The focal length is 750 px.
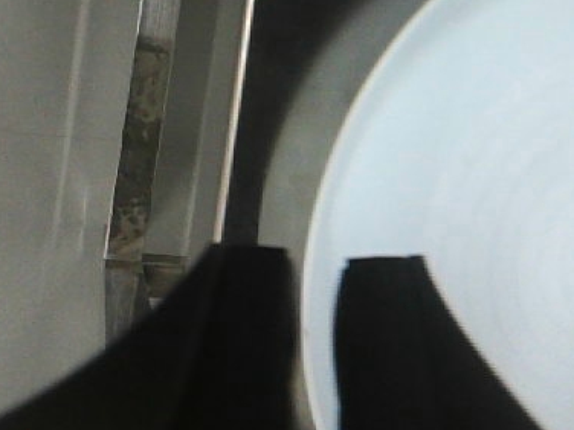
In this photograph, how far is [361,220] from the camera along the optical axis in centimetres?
17.8

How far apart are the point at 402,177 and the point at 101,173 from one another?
31.23 inches

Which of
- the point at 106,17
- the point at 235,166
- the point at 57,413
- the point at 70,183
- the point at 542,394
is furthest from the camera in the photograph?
the point at 70,183

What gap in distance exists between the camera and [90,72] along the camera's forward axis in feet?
2.95

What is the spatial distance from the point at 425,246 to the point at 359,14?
58 millimetres

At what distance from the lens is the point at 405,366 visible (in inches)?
3.41

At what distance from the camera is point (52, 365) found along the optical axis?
3.076 ft

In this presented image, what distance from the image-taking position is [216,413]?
81mm

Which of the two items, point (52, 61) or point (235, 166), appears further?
point (52, 61)

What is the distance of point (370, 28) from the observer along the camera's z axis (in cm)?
17.3

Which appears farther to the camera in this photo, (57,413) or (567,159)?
(567,159)

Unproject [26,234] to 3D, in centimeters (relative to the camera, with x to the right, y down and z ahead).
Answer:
(-31.8, 2.2, 93.9)

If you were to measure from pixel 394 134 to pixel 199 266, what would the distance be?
86 millimetres

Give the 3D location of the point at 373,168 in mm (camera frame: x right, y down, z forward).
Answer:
(20, -11, 177)

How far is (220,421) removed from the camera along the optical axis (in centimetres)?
8.1

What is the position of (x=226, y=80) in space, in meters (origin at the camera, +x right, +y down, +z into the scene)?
(-0.014, -0.032, 0.175)

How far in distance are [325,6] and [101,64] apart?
0.77 metres

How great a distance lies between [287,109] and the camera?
173 millimetres

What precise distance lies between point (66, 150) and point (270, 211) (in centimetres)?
80.7

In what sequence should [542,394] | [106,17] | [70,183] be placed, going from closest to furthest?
1. [542,394]
2. [106,17]
3. [70,183]

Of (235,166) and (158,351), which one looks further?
(235,166)

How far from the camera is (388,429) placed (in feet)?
0.25
